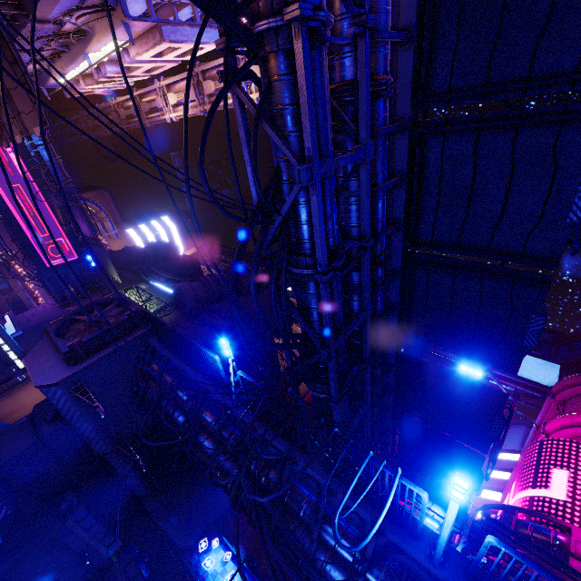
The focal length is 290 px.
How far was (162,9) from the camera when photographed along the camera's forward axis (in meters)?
15.2

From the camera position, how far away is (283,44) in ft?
17.5

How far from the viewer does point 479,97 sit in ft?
24.9

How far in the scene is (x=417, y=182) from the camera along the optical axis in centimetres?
923

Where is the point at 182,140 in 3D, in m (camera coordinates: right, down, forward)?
(-28.85, -39.95, 77.25)

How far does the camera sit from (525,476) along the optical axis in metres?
19.8

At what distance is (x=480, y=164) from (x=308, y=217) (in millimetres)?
5414

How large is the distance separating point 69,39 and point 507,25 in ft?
61.5

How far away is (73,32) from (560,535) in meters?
34.0

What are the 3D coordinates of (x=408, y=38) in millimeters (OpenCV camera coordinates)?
(2999, -6426, 7410)

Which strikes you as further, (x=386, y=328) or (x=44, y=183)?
(x=44, y=183)

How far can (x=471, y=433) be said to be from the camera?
1317cm

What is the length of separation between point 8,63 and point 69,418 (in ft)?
50.1

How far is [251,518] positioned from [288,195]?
432 inches

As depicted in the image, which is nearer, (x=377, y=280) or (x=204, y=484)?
(x=377, y=280)

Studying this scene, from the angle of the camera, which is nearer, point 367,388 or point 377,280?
point 377,280

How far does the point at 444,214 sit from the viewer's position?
947 centimetres

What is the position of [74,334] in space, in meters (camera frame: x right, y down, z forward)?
(-11.25, 2.30, 15.16)

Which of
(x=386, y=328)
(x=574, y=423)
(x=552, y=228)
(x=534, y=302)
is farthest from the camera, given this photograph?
(x=574, y=423)

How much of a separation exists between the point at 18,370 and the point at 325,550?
739 inches

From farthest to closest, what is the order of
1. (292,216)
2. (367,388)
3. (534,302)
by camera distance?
(367,388), (534,302), (292,216)

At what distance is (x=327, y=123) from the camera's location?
6.34 m

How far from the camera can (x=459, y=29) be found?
23.6 ft
